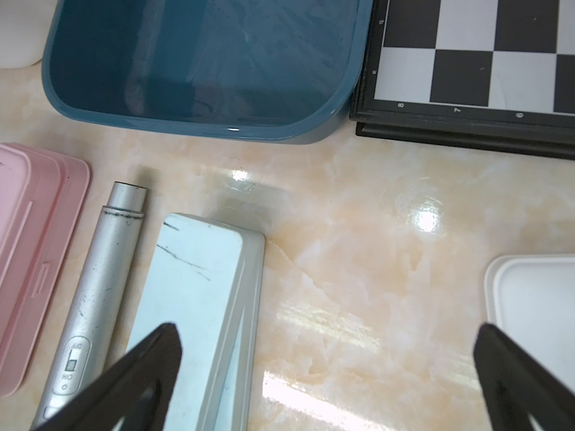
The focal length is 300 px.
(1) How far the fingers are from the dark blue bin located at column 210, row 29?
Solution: roughly 285 mm
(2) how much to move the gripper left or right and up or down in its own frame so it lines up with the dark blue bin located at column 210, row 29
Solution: 114 mm left, 74 mm up
